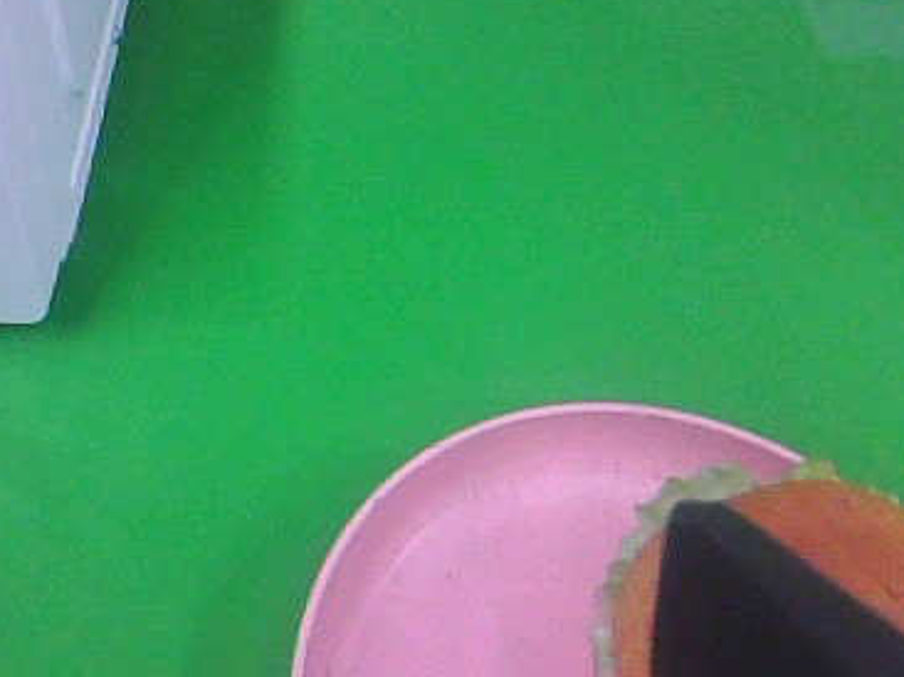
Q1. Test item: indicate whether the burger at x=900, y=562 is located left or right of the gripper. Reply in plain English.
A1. Looks like right.

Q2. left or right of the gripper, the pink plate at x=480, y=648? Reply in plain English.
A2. It's right for the pink plate at x=480, y=648.

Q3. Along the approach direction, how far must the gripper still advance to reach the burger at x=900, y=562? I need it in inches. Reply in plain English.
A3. Around 5.6 inches forward.

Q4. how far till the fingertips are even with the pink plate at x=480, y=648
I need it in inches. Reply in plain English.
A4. The pink plate at x=480, y=648 is 8.2 inches ahead.

